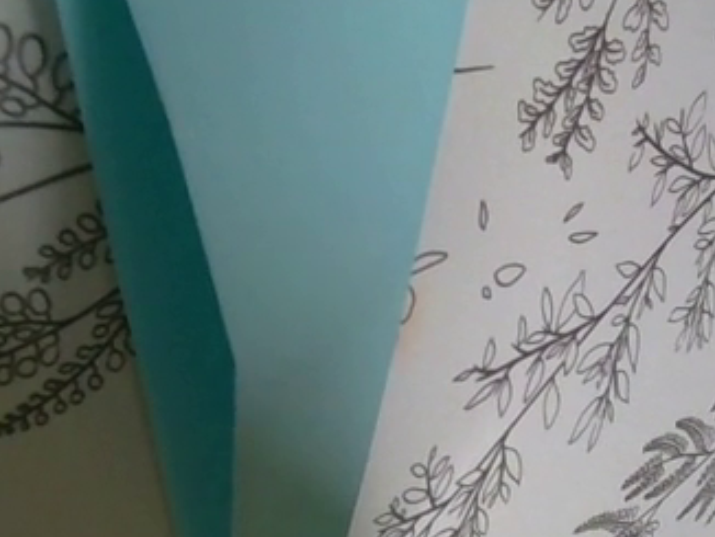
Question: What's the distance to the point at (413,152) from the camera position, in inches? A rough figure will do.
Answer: 3 inches

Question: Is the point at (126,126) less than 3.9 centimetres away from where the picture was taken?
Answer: Nope

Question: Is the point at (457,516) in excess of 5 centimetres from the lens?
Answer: Yep

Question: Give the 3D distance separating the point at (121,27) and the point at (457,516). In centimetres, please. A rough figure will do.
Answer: 7 centimetres

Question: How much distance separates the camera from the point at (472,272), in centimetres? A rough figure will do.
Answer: 10 centimetres

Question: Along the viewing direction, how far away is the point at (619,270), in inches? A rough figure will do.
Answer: 5 inches

